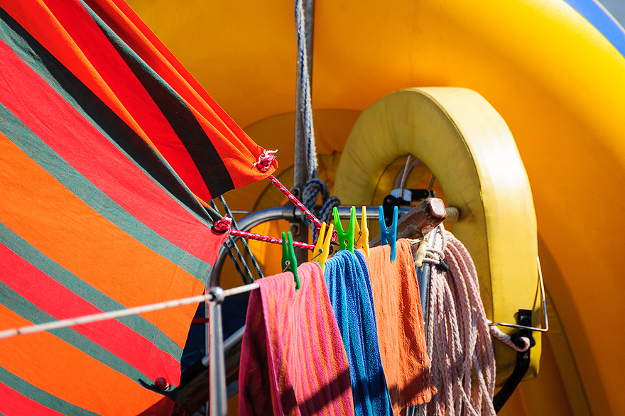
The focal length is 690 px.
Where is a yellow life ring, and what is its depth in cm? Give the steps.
Pixel: (464, 185)
Opposite edges: (393, 94), (536, 375)
Span in pixels = sqrt((536 - 393)**2 + (375 - 94)**2) = 315 px
Physical span ~ 53.2 cm
Depth = focal length * physical span / span in pixels = 690 * 53.2 / 315 = 116.5 cm
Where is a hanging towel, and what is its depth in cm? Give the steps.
Pixel: (400, 326)
Opposite edges: (387, 245), (411, 405)
Span in pixels = sqrt((411 - 387)**2 + (405 - 245)**2) = 162 px
Physical span ~ 21.4 cm
Depth = focal length * physical span / span in pixels = 690 * 21.4 / 162 = 91.1 cm
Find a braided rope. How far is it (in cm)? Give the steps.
Pixel: (458, 336)
Opposite edges: (448, 232), (465, 414)
Span in pixels = sqrt((465 - 448)**2 + (414 - 232)**2) = 183 px
Physical span ~ 26.5 cm
Depth = focal length * physical span / span in pixels = 690 * 26.5 / 183 = 99.9 cm
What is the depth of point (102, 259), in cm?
89.7
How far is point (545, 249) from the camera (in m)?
1.315
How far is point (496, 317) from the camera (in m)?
1.105
